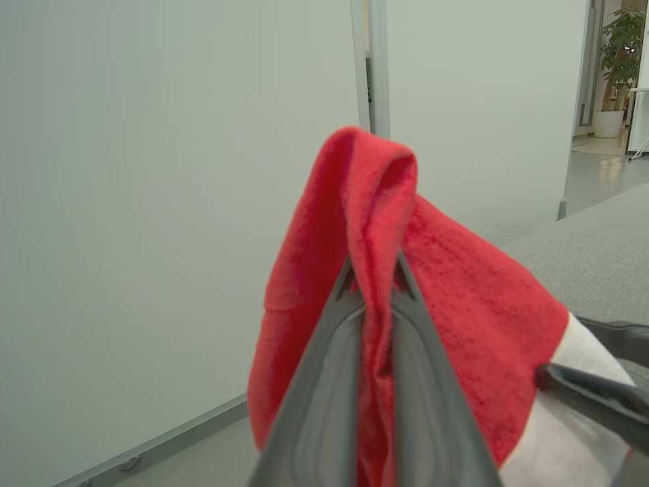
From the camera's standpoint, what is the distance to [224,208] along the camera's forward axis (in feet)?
1.957

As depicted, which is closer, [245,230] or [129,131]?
[129,131]

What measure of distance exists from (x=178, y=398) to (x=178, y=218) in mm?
339

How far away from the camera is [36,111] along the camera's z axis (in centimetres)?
44.3

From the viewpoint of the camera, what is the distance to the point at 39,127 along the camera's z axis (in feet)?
1.474

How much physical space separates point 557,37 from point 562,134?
0.322 metres

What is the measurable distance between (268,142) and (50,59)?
0.991 ft

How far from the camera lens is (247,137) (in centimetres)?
58.2

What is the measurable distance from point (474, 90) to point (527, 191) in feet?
1.461

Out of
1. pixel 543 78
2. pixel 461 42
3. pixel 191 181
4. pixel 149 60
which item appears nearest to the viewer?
pixel 149 60

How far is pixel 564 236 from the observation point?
584 mm

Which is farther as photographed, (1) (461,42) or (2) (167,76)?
(1) (461,42)

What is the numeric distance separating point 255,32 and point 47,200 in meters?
0.389

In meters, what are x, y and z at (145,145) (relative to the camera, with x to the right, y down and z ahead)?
(-0.262, -0.144, 0.513)

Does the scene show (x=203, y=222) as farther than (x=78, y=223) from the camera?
Yes

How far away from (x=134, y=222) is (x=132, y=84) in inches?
7.82

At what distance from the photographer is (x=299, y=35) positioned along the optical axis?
0.575 metres

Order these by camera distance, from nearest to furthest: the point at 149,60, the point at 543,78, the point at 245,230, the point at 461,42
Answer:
the point at 149,60
the point at 245,230
the point at 461,42
the point at 543,78

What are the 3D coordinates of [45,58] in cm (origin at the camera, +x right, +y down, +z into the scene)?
(-34.8, -23.1, 43.0)

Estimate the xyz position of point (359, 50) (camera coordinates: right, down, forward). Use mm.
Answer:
(70, -381, 638)

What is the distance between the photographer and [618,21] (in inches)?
127.65

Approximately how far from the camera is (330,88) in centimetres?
63.1

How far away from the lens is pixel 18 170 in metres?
0.452
